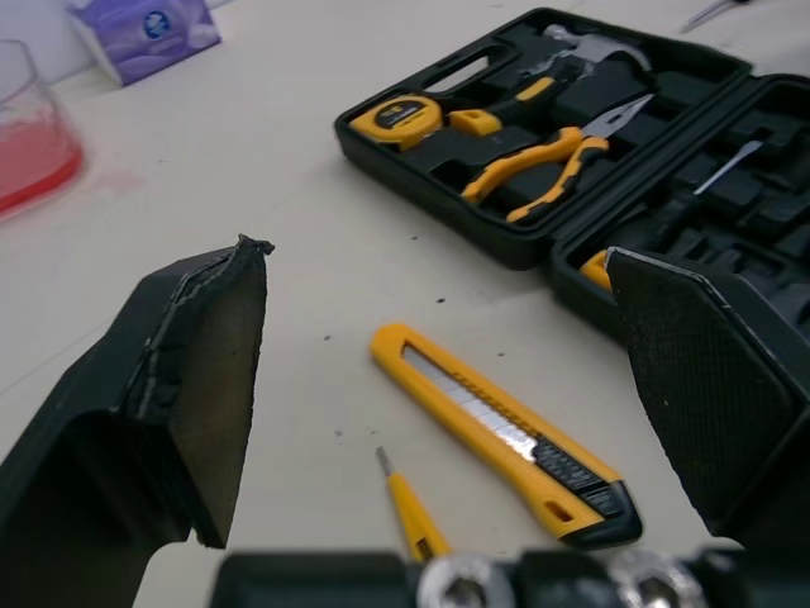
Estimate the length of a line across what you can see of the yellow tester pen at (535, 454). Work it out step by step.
Real span ≈ 13.5 cm
Endpoints: (401, 324), (625, 542)
Apparent span = sqrt((625 - 401)^2 + (542 - 324)^2) = 313 px
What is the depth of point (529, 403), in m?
0.226
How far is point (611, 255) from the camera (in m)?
0.099
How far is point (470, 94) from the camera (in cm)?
36.4
